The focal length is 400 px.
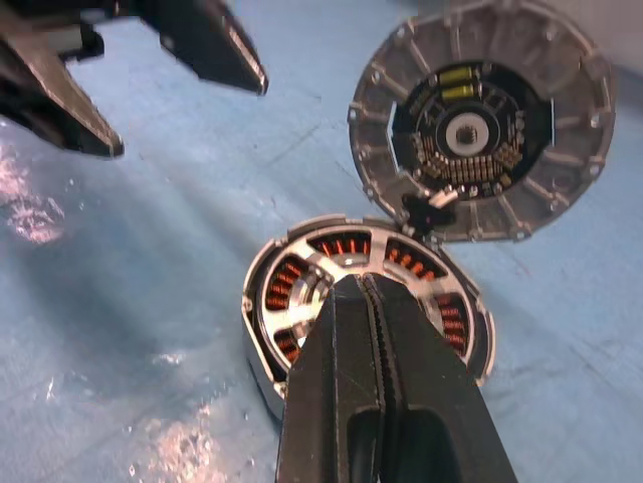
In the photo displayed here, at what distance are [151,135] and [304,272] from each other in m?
0.157

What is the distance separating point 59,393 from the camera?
141mm

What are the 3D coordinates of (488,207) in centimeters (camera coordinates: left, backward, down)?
(-6.7, -15.1, -1.4)

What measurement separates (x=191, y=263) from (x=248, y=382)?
6.5 centimetres

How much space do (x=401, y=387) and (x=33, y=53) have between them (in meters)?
0.123

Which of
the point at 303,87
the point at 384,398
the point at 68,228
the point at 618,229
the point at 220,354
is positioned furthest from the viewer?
the point at 303,87

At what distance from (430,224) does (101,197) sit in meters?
0.167

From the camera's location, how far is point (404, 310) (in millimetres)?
79

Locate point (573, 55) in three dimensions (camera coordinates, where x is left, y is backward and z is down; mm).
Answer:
(-77, -116, -56)

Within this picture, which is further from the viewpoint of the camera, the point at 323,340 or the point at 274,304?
the point at 274,304

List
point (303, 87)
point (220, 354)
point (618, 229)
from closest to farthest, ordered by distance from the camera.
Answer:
point (220, 354) → point (618, 229) → point (303, 87)

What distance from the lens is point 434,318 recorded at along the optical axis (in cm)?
14.5

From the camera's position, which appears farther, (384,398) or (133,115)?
(133,115)

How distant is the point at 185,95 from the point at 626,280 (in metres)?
0.304

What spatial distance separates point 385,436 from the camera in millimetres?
61

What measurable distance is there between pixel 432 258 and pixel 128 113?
0.220m

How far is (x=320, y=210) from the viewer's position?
221 mm

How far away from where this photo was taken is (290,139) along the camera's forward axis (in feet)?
0.862

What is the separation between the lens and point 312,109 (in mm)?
292

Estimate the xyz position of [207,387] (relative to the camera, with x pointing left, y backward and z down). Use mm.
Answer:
(41, -150, 55)

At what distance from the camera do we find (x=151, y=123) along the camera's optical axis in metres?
0.257

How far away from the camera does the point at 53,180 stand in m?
0.212

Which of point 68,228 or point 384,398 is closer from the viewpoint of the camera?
point 384,398
